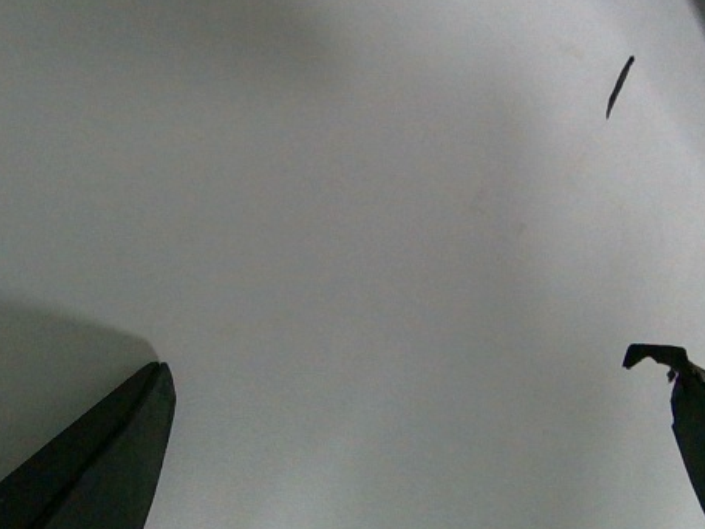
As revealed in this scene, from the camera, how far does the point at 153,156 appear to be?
94mm

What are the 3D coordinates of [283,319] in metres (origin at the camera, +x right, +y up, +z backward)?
(-0.013, -0.010, -0.114)

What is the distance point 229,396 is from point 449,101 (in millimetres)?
75

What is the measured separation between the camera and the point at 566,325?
7.02 inches

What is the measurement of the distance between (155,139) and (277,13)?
0.030 m

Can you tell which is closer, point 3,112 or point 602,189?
point 3,112

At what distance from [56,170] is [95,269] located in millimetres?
15

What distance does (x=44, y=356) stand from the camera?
0.293 ft

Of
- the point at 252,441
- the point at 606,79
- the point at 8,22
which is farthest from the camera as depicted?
the point at 606,79

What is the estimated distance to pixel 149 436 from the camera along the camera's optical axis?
8.9 cm

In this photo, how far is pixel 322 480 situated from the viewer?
12.6 centimetres

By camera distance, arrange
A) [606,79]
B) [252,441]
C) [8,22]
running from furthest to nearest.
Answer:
[606,79], [252,441], [8,22]

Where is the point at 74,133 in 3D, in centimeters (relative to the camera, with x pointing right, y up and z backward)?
(-3.9, 1.9, -8.7)

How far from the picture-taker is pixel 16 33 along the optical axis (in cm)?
8.0

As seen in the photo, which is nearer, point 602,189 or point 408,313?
point 408,313

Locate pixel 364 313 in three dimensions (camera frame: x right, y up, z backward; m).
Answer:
(0.002, -0.010, -0.126)

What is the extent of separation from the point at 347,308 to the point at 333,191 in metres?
0.024

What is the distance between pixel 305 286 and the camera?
116mm

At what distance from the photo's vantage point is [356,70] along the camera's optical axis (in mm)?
114

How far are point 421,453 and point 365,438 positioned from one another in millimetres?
20

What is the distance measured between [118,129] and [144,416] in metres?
0.042

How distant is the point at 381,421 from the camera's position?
13.4 centimetres
